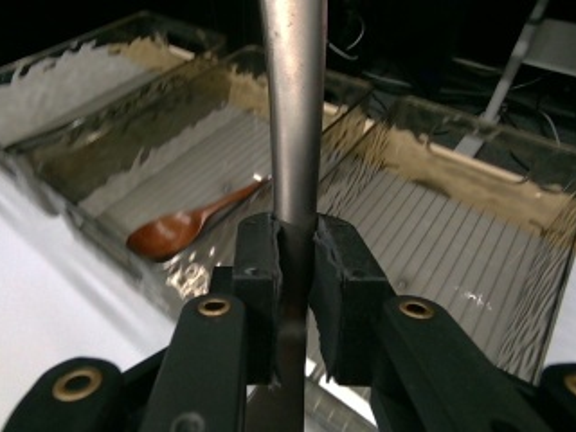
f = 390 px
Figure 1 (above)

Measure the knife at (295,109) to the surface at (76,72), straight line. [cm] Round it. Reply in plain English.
Just about 48 cm.
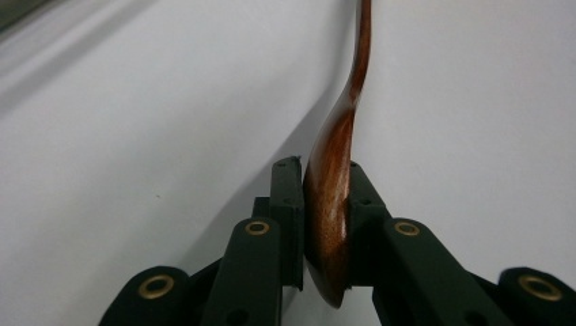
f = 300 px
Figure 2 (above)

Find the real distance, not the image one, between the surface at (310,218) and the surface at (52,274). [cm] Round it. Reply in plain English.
About 10 cm.
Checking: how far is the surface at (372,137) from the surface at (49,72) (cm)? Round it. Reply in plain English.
15 cm
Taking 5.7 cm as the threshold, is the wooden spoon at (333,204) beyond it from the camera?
yes
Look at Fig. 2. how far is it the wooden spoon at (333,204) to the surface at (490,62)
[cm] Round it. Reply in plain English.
The distance is about 14 cm.
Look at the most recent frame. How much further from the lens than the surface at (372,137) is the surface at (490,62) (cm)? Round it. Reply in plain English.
Approximately 2 cm.
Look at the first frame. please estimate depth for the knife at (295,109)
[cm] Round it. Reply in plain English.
Roughly 8 cm.
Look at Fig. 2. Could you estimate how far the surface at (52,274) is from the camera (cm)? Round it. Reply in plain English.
That's 10 cm.
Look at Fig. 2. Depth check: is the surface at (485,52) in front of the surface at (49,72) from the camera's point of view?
no
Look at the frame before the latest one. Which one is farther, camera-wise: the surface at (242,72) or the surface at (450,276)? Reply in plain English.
My answer is the surface at (242,72).
